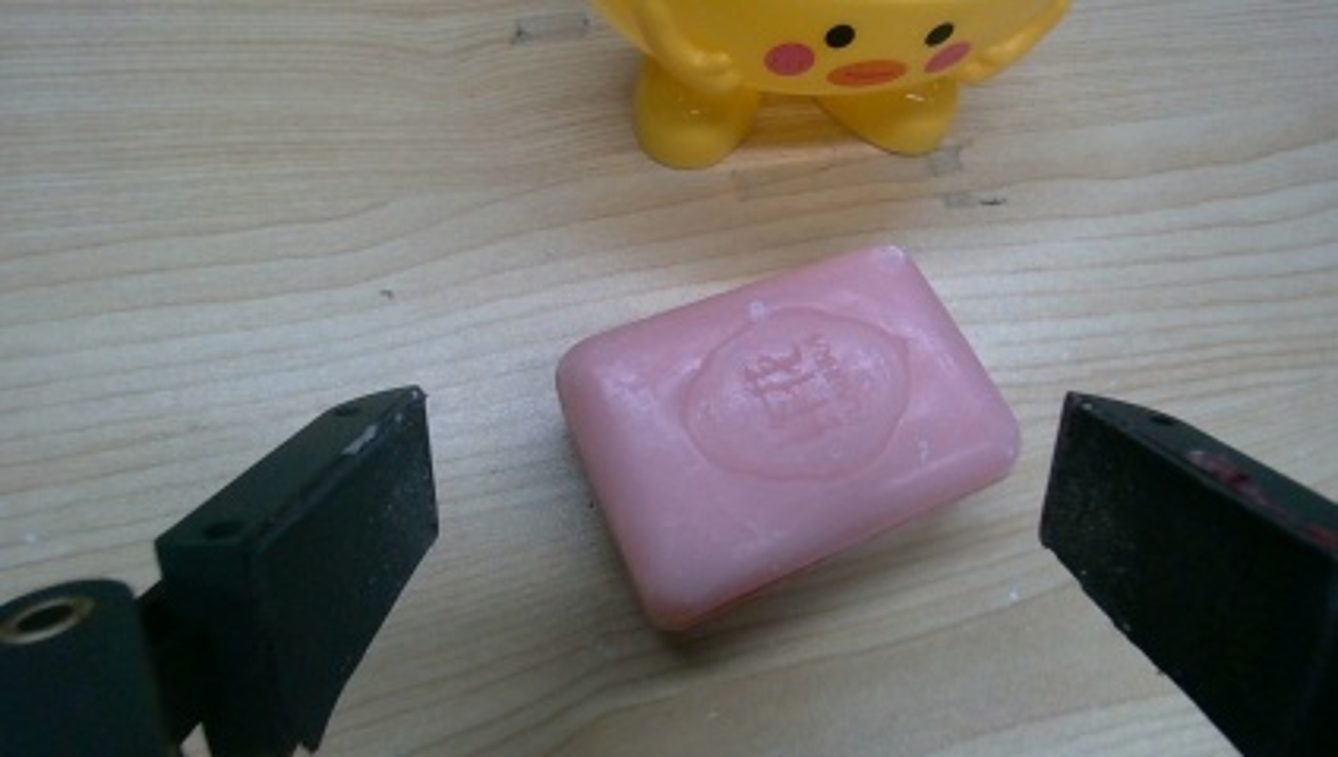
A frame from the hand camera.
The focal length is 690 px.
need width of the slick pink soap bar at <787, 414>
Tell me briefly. It's about 5 cm across.
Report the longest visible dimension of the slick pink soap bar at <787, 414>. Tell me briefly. Somewhere around 7 cm.
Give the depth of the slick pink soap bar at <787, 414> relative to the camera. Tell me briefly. It's roughly 12 cm from the lens.
